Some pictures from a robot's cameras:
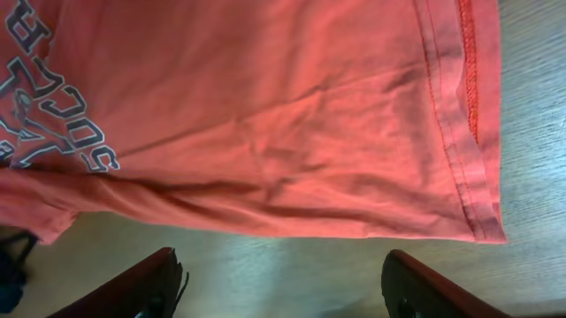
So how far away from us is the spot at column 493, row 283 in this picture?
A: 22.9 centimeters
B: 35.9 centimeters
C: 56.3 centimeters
A
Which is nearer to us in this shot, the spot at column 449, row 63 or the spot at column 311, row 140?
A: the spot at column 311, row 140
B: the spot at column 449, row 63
B
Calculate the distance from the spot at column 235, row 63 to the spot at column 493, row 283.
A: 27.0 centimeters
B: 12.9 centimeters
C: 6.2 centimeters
A
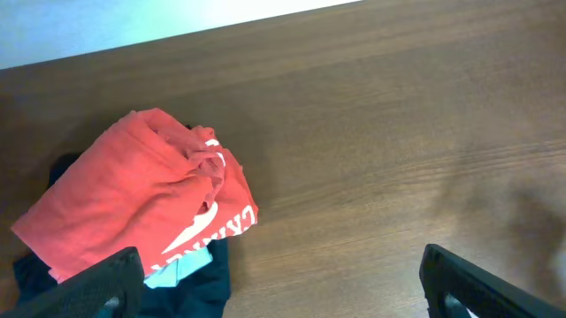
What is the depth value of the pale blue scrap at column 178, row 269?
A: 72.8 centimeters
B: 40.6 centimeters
B
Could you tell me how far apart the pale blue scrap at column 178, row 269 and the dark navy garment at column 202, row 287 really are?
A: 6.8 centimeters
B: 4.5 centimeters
B
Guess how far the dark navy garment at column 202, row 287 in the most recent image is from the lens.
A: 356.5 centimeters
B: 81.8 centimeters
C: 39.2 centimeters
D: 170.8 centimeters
C
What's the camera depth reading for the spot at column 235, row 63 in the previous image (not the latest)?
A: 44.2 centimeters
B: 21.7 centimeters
B
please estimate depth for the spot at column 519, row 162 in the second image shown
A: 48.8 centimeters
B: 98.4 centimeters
A
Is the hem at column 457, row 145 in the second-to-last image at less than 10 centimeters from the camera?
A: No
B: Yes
A
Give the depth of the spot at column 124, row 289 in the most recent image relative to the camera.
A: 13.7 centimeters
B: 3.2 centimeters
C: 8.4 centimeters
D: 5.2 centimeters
C
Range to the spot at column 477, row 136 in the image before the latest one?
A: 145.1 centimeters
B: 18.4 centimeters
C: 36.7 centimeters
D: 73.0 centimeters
B
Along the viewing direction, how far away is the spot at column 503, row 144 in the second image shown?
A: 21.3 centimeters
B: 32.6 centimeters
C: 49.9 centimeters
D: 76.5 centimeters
C
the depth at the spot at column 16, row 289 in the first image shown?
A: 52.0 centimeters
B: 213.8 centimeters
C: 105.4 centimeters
A
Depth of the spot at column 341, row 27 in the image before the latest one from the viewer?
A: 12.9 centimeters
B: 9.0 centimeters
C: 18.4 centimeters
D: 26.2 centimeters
C
